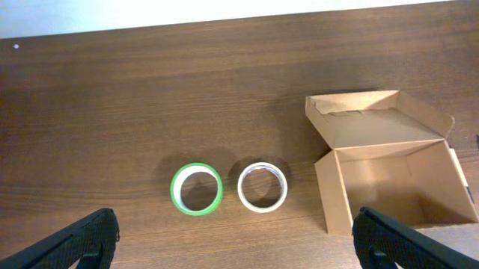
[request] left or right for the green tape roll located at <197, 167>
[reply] The green tape roll located at <197, 167>? left.
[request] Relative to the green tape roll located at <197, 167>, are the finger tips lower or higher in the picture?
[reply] In the picture, the finger tips appear lower than the green tape roll located at <197, 167>.
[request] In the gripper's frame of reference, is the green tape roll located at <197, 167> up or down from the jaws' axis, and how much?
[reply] It's 0.175m down.
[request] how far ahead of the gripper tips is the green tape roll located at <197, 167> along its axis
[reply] I'd say 0.300m.
